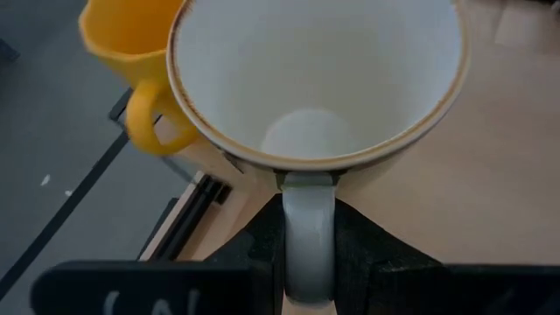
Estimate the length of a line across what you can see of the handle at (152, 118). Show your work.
Real size: about 3.9 cm
Opposite edges: (134, 92), (175, 151)
Apparent size = sqrt((175 - 134)^2 + (151 - 92)^2) = 72 px
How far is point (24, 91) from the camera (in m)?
1.727
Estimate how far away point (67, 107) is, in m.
1.618
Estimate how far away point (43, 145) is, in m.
1.520
